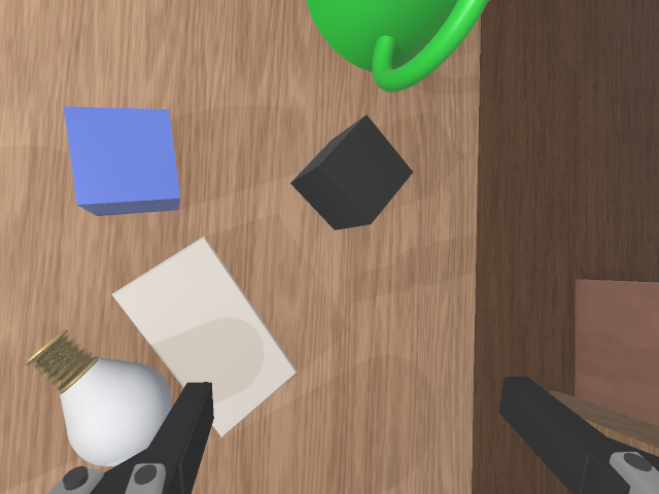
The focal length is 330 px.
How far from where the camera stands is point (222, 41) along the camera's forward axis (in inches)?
6.44

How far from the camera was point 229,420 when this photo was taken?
0.139 meters

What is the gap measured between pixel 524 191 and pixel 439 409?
1.271m

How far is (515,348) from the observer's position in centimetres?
123.6

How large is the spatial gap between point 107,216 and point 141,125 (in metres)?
0.049

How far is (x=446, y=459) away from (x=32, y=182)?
27.3 cm

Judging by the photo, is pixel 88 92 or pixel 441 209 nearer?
pixel 88 92

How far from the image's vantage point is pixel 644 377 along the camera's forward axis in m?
1.199

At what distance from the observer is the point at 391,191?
163 mm

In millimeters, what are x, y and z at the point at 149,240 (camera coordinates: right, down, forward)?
(-84, -3, 146)

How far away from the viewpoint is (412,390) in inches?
8.30

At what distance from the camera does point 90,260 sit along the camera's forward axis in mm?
134

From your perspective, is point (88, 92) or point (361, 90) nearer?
point (88, 92)

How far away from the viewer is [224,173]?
0.162 m

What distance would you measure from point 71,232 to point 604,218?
1.845 metres

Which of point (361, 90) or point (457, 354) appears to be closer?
point (361, 90)

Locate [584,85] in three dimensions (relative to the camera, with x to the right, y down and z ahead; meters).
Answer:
(1.020, -0.657, 1.464)
